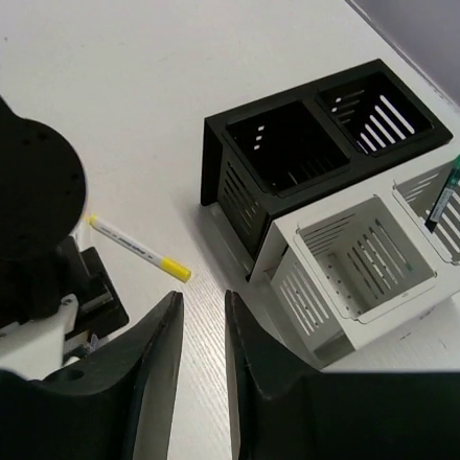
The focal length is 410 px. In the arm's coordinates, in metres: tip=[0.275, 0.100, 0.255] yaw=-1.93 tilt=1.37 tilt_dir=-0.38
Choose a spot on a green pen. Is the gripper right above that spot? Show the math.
Green pen: at (443, 193)
Going straight down, the gripper lands at: (190, 400)
Gap right in the picture ≈ 0.207 m
Gap up in the picture ≈ 0.155 m
Picture right, in the arm's axes = (cos(yaw), sin(yaw)) = (cos(-1.93), sin(-1.93)) = (-0.352, -0.936)
Picture up, in the arm's axes = (-sin(yaw), cos(yaw)) = (0.936, -0.352)
Move = gap right * picture right + gap up * picture up = 0.207 * (-0.352, -0.936) + 0.155 * (0.936, -0.352) = (0.072, -0.248) m
Target = tip + move = (0.275, 0.100) + (0.072, -0.248) = (0.347, -0.148) m
Distance to move = sqrt(0.072^2 + (-0.248)^2) = 0.258 m
Lined up (within 0.02 m)? 0.258 >= 0.02, so no
